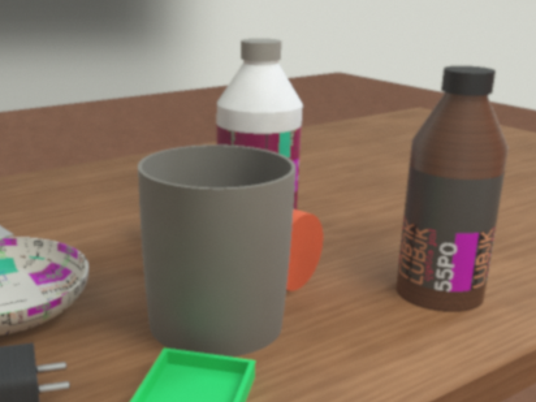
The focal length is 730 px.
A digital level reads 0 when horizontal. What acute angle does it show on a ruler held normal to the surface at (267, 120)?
0 degrees
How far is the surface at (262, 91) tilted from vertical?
33 degrees
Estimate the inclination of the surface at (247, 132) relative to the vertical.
1 degree
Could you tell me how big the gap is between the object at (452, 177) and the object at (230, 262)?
0.085 m
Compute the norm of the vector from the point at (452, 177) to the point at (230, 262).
0.150 m
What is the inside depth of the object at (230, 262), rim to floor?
0.093 m
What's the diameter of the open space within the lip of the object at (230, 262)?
0.085 m
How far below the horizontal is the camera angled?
19 degrees
